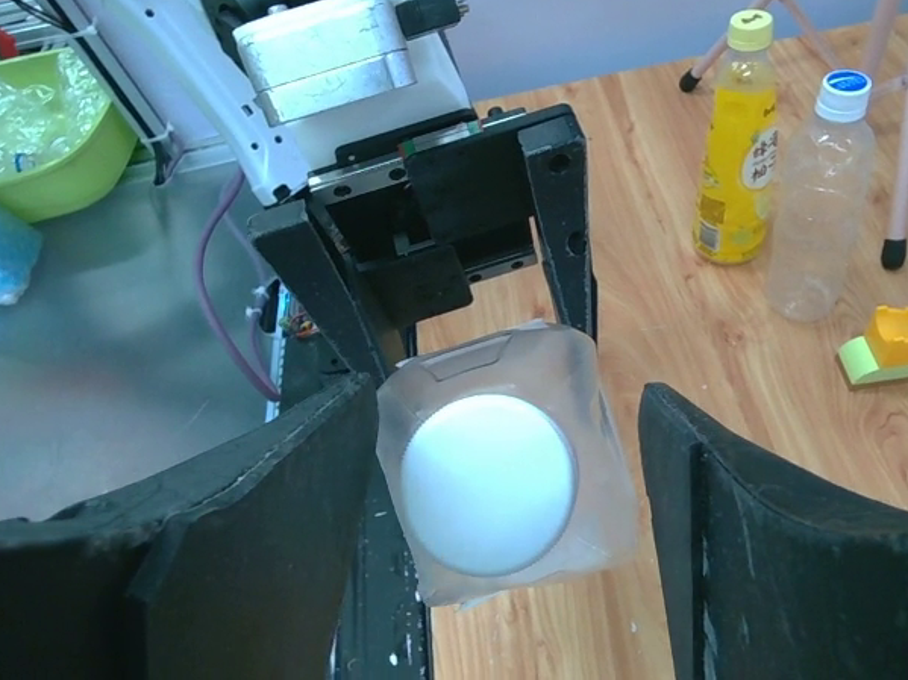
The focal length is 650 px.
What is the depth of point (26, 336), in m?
0.672
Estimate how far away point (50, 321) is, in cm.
68.1
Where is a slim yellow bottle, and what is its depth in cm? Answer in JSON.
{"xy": [732, 224], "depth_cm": 55.9}
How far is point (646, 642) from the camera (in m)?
0.426
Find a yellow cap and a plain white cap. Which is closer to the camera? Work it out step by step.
Yellow cap: at (749, 35), depth ≈ 44.9 cm
Plain white cap: at (487, 467), depth ≈ 13.6 cm
Depths: 13.6 < 44.9
Closer: plain white cap
